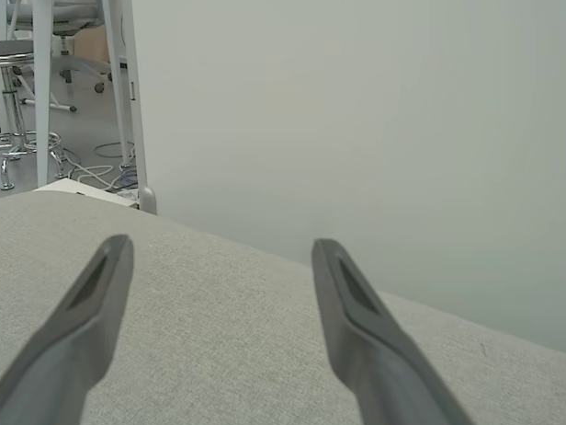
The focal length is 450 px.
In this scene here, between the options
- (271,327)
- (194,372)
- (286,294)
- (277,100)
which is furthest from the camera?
(277,100)

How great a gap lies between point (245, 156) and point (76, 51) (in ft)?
8.42

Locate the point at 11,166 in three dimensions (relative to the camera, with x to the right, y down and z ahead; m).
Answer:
(-1.002, -0.169, 1.528)

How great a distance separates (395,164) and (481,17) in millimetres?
191

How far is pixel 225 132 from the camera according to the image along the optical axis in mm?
741

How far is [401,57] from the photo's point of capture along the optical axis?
564 mm

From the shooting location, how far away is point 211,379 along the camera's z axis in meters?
0.32

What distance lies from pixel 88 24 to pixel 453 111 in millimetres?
2463

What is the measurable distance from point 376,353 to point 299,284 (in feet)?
1.22

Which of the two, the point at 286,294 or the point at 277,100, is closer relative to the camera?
the point at 286,294

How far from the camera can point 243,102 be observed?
698mm

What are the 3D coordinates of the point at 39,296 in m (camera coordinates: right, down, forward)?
(-0.220, 0.077, 0.381)

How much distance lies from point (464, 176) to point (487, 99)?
0.305 ft

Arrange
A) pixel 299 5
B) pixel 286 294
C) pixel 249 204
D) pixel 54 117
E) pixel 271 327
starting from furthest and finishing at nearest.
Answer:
pixel 54 117
pixel 249 204
pixel 299 5
pixel 286 294
pixel 271 327

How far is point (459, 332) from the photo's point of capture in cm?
41.2

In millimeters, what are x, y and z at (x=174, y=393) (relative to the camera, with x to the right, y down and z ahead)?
(-75, 125, 303)

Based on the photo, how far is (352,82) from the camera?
1.985 feet

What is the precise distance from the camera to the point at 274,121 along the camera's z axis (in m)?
0.69

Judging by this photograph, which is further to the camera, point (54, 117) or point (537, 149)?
point (54, 117)

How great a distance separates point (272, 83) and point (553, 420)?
50.5cm

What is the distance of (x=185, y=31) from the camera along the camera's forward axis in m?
0.70

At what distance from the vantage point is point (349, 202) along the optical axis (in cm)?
67.5

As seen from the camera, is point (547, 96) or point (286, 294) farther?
point (547, 96)
